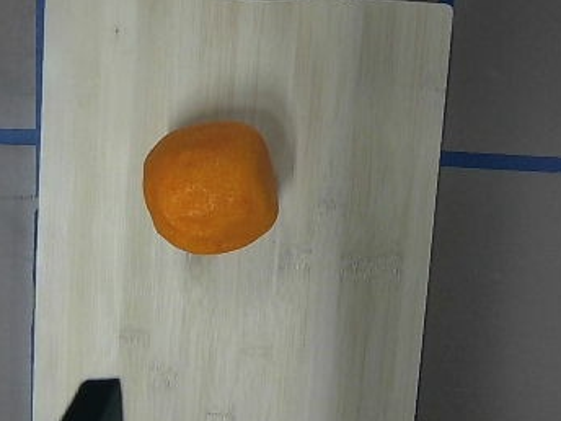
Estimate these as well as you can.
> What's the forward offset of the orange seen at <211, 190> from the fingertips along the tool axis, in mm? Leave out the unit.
239
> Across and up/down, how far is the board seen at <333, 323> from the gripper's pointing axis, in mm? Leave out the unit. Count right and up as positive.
[16, -98]
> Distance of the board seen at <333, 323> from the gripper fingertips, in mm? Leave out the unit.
319
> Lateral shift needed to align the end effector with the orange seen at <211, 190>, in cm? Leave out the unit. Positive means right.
-5.3
